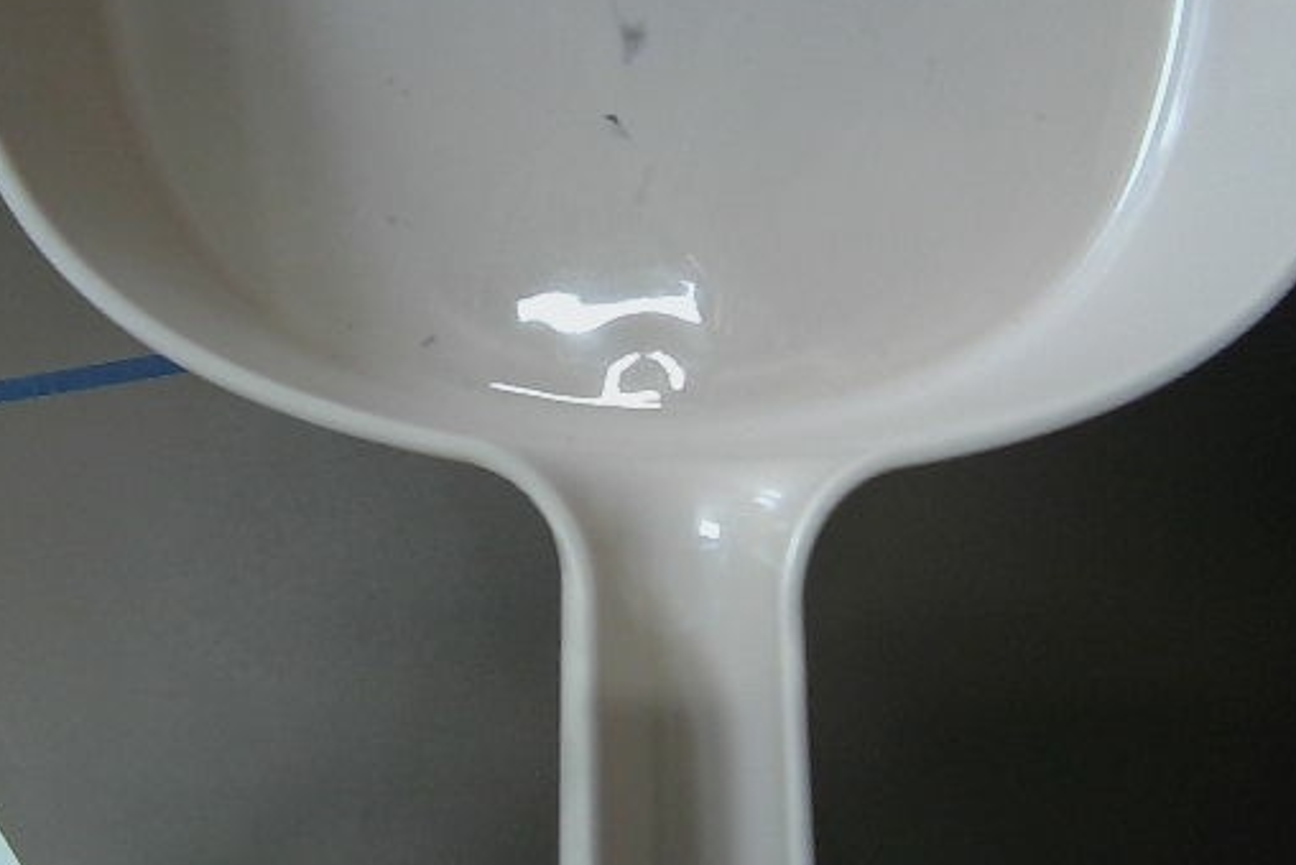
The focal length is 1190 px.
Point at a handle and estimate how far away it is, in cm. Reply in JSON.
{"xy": [684, 669], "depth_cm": 13.7}
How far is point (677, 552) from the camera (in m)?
0.14
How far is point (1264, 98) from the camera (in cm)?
18.9
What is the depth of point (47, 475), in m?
0.53
